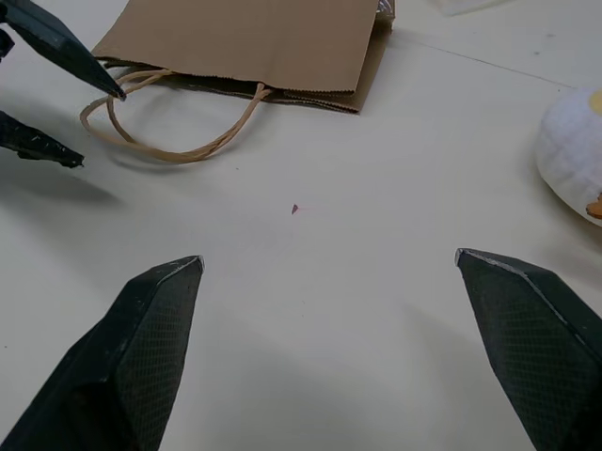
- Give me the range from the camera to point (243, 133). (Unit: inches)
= 9.0
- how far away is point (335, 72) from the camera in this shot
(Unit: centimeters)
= 23.8
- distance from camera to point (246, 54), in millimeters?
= 254
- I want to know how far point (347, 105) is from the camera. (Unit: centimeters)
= 23.6
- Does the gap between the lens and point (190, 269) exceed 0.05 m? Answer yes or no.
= Yes
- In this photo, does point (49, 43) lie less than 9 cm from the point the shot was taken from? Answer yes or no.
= No
